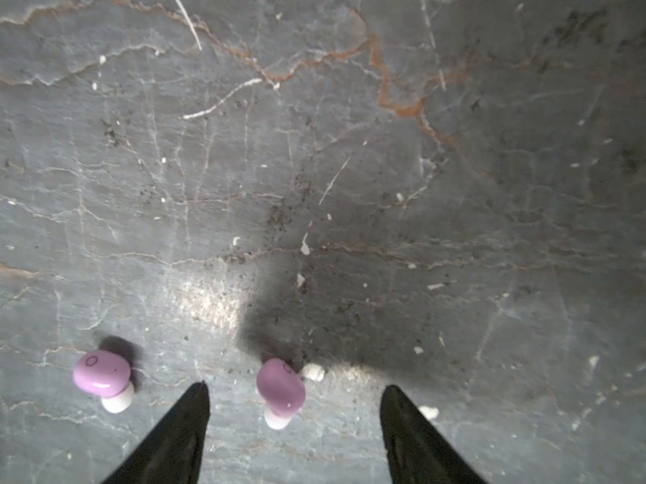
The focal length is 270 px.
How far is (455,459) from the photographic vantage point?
0.214ft

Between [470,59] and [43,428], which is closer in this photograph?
[470,59]

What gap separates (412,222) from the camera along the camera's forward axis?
0.107m

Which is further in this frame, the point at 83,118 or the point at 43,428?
the point at 43,428

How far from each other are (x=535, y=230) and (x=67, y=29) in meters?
0.189

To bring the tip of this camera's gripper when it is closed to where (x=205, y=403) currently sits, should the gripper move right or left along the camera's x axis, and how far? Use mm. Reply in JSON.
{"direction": "left", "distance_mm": 33}

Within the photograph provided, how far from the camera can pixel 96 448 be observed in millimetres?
123

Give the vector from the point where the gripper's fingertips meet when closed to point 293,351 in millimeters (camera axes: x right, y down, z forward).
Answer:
(-5, -7, 20)

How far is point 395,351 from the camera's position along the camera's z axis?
11.5 cm

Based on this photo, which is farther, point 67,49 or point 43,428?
point 43,428

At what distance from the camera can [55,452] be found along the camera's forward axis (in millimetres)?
123

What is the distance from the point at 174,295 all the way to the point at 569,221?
156 millimetres

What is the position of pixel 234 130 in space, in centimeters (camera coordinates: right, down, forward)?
(-3.4, -4.0, 10.0)

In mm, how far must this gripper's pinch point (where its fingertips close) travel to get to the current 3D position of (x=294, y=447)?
47

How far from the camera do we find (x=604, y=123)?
10.2cm

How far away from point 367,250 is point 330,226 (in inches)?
0.66

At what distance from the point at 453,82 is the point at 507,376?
0.357 feet

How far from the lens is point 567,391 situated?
0.391ft

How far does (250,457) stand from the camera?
12.3cm

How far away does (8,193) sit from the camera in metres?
0.103

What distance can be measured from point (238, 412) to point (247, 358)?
0.083 ft

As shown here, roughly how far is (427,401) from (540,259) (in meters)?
0.069

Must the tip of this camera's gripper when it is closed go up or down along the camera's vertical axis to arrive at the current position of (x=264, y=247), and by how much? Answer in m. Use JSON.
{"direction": "up", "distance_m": 0.049}

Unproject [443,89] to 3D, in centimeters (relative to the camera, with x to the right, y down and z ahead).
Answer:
(4.1, -5.0, 10.0)

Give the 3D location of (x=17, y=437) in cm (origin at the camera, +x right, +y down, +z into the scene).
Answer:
(-15.3, 9.2, 12.2)
